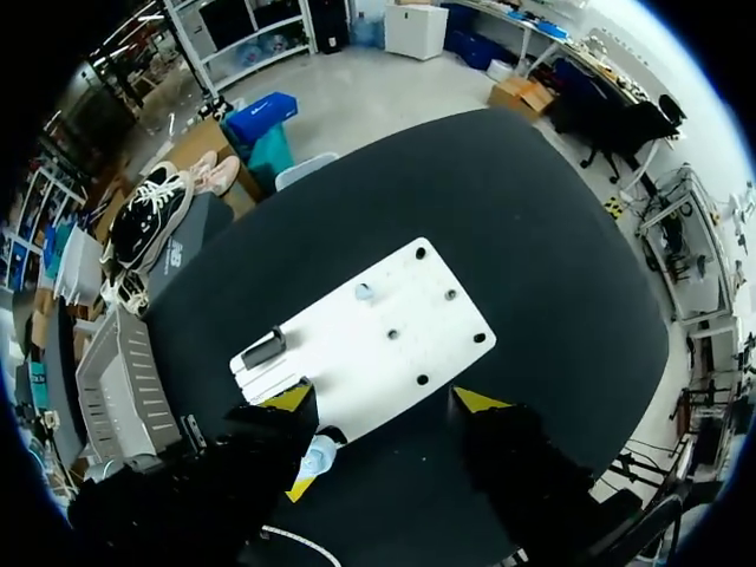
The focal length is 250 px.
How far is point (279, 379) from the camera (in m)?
0.267
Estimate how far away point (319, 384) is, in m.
0.265
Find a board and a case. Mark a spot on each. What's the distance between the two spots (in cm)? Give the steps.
Board: pixel (378, 343), depth ≈ 27.4 cm
Case: pixel (317, 454), depth ≈ 14.1 cm
Difference in the image plane ≈ 6.8 cm
Depth difference = 27.4 - 14.1 = 13.3 cm
Distance = sqrt(difference in the image plane^2 + depth difference^2) = sqrt(6.8^2 + 13.3^2) = 14.9 cm
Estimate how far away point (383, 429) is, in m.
0.259
